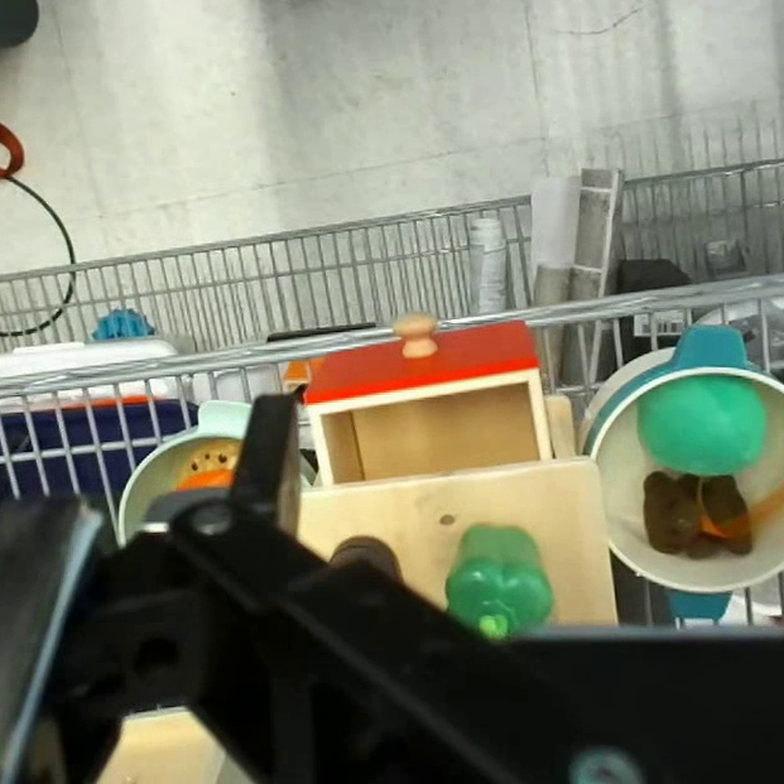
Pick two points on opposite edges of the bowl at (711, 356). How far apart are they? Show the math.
Physical size ≈ 13.6 cm
Edge pixels: (669, 350), (740, 587)
Apparent size = √((740 - 669)² + (587 - 350)²) = 247 px
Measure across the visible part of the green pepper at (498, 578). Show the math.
Physical size ≈ 4.3 cm
Edge pixels: (447, 595), (542, 565)
Apparent size = √((542 - 447)² + (595 - 565)²) = 100 px
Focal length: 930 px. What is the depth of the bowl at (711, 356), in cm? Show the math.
Depth = focal length × physical size / apparent size = 930 × 13.6 / 247 = 51.2 cm
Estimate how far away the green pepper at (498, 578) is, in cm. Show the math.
Depth = focal length × physical size / apparent size = 930 × 4.3 / 100 = 40.0 cm
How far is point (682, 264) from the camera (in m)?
1.11
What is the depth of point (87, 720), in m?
0.11
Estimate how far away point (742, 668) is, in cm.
9.0
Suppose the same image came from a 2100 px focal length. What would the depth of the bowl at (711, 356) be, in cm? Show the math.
Depth = focal length × physical size / apparent size = 2100 × 13.6 / 247 = 115.6 cm
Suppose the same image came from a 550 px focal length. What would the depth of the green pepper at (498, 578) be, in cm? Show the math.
Depth = focal length × physical size / apparent size = 550 × 4.3 / 100 = 23.6 cm
